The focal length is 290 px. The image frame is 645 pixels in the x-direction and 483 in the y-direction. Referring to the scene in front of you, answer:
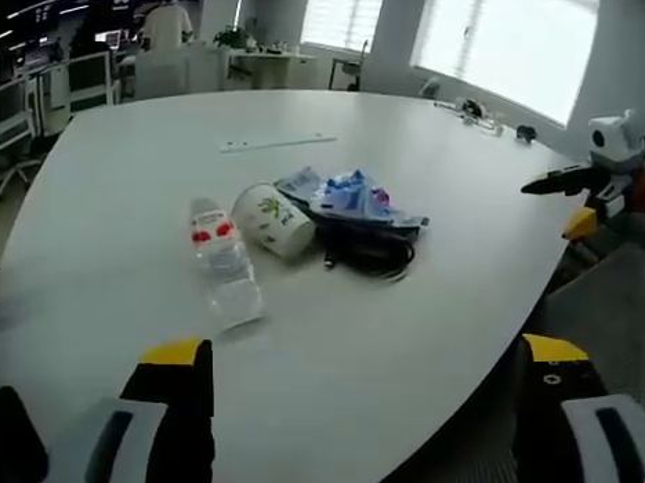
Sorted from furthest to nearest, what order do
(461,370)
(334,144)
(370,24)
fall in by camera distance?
(370,24)
(334,144)
(461,370)

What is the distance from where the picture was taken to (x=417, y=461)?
18.2 centimetres

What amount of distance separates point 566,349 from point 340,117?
0.911 meters

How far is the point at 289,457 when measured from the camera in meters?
0.173

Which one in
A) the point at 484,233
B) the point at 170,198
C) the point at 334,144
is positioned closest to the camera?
the point at 170,198

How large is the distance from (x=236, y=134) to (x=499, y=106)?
7.658ft

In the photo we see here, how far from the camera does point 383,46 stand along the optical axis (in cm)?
276.9

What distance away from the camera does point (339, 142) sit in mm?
680

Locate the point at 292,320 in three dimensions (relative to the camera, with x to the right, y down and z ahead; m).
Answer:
(-0.031, 0.077, 0.277)

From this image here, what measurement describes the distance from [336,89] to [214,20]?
3.433m

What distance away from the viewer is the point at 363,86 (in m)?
3.204

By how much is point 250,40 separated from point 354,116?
2.992 m

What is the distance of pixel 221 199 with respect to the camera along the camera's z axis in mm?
421

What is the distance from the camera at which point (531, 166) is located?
0.892m

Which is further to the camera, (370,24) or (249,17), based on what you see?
(249,17)

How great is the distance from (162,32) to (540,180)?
2956 mm

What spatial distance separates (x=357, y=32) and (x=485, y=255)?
3839 mm

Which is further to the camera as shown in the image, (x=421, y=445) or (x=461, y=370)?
(x=461, y=370)

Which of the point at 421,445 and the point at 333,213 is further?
the point at 333,213

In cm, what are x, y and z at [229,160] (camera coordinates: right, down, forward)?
(-18.2, -15.1, 52.9)

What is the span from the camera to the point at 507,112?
191.5 cm

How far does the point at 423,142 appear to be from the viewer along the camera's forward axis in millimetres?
809

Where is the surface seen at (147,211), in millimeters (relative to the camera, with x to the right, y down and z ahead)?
(-260, -36, 371)
